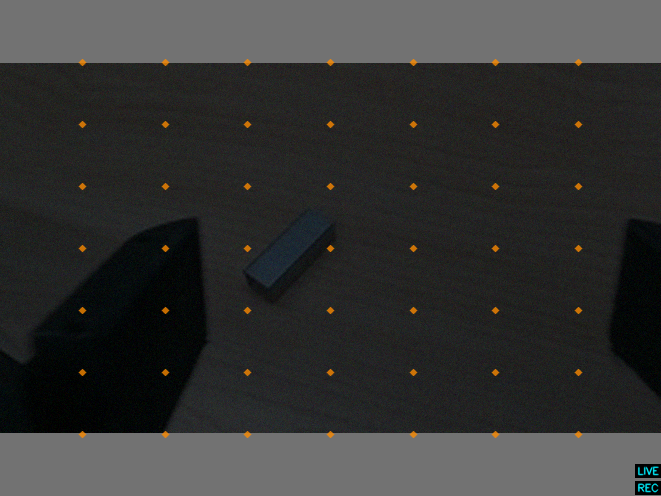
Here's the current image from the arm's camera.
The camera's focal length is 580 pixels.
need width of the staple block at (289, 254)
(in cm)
Around 1.5 cm across.
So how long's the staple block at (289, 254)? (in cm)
Somewhere around 3.7 cm.
